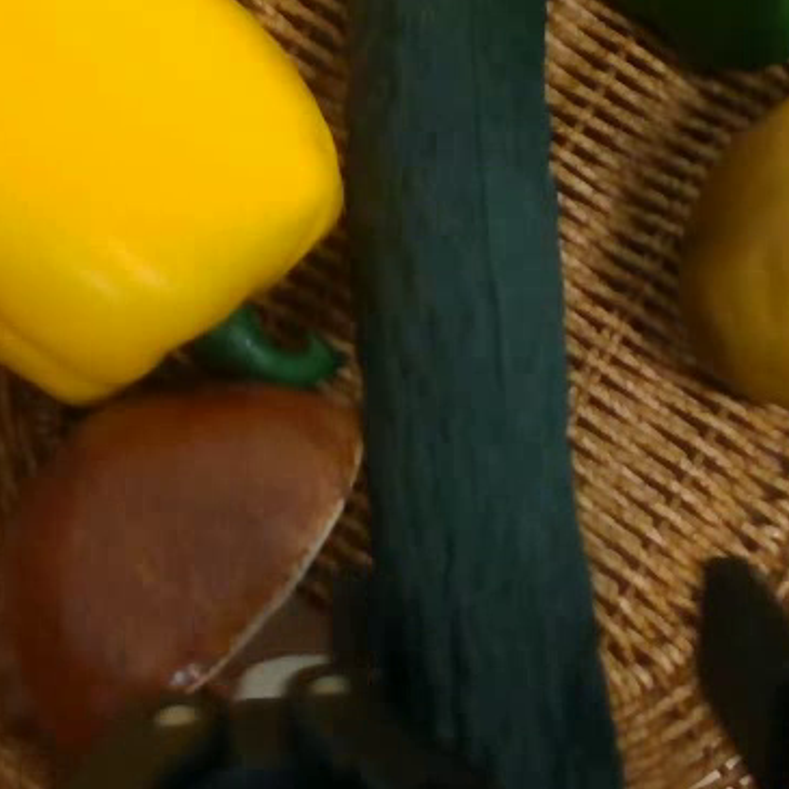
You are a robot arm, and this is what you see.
[request] If the image were flipped so that left becomes right, which side of the cucumber would the brown mushroom be on, left or right?
A: right B: left
[reply] A
[request] Reading the photo left to right like a line of English text, do you come to the brown mushroom after or before the photo's centre?
A: after B: before
[reply] B
